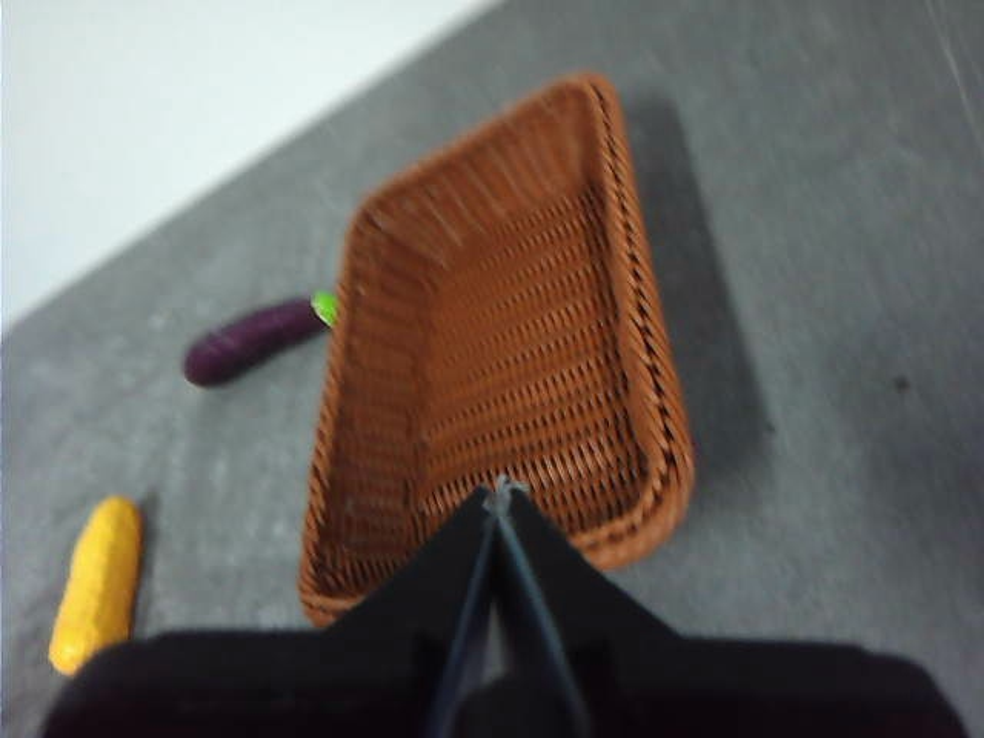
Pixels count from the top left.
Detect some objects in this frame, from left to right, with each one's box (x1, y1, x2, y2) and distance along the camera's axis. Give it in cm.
yellow corn: [49, 497, 141, 675]; 45.0 cm
purple eggplant: [184, 297, 326, 386]; 52.4 cm
brown wicker basket: [300, 75, 693, 624]; 41.2 cm

